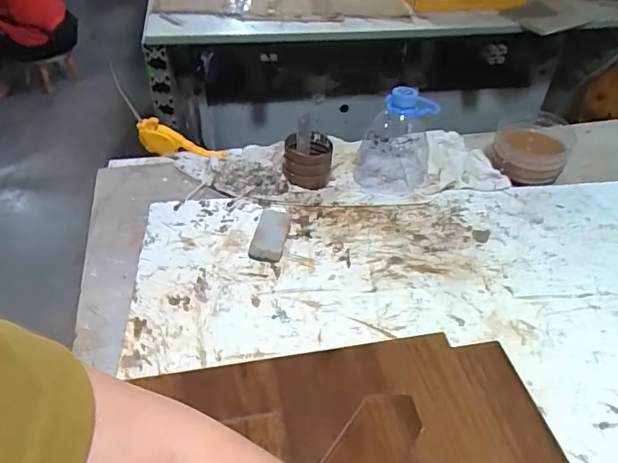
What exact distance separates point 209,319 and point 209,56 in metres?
1.636

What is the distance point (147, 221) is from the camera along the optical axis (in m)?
0.635

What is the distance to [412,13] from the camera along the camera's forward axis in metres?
1.250

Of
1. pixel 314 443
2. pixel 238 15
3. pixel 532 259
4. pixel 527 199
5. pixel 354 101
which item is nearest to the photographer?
pixel 314 443

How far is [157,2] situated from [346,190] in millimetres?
1066

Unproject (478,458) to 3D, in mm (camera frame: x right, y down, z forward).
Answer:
(110, 147, 329)

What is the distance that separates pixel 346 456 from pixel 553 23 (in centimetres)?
126.2

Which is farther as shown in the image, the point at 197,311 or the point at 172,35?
the point at 172,35

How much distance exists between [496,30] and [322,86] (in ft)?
2.452

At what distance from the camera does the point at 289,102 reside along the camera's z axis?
1.654m

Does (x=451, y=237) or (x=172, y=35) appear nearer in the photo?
(x=451, y=237)

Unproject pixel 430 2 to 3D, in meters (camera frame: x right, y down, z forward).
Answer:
(0.314, -0.596, 1.317)

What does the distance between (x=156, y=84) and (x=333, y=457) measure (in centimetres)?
120.0

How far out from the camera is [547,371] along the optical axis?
1.591 ft

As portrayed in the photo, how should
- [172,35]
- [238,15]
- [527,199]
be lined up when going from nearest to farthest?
1. [527,199]
2. [172,35]
3. [238,15]

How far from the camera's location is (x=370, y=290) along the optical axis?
1.818 ft

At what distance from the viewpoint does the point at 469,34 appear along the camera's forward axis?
128.8 cm

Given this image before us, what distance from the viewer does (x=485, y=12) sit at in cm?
128.9

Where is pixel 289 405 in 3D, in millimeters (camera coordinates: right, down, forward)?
(-13, 117, 342)

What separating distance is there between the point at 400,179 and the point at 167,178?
12.88 inches

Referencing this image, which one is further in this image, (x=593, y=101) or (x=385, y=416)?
(x=593, y=101)

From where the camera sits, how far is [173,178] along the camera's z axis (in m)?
0.713

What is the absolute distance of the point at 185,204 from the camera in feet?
2.156
